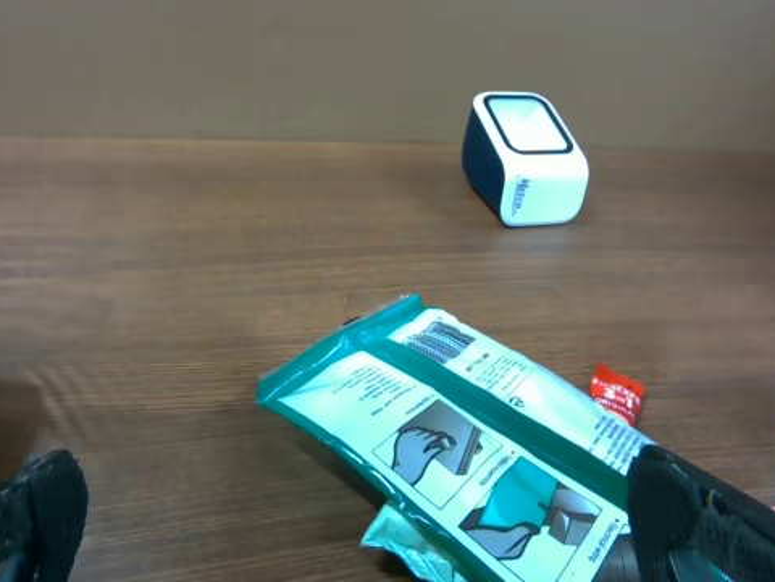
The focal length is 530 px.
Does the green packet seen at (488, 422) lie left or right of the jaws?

The lateral correction needed for the green packet seen at (488, 422) is to the right.

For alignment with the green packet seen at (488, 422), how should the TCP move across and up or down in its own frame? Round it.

The in-plane displacement from the gripper axis to the green packet seen at (488, 422) amounts to 2 inches right and 4 inches down.

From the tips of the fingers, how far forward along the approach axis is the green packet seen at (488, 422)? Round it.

The green packet seen at (488, 422) lies ahead of the gripper tips, along the gripper axis, by 5 inches.

